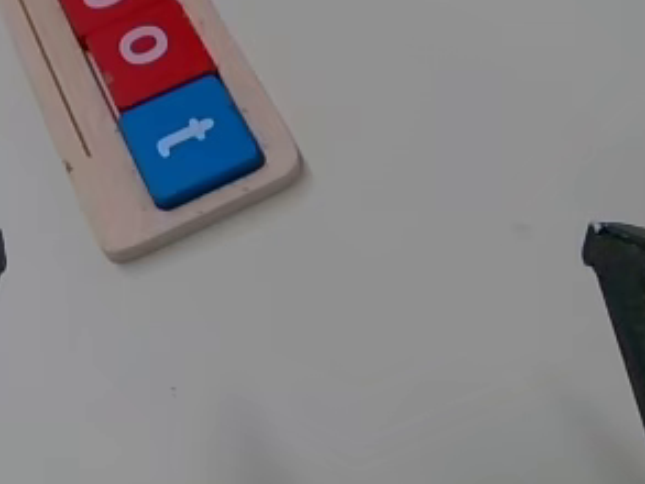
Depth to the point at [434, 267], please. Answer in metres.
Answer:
0.246m
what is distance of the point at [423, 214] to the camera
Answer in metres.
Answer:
0.253m
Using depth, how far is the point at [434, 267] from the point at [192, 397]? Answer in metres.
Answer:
0.075m
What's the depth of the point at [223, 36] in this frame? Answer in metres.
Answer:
0.276m
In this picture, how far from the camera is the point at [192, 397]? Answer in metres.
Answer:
0.228m
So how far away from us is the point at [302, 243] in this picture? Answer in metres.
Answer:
0.249m
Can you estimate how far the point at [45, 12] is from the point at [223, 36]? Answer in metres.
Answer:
0.061m
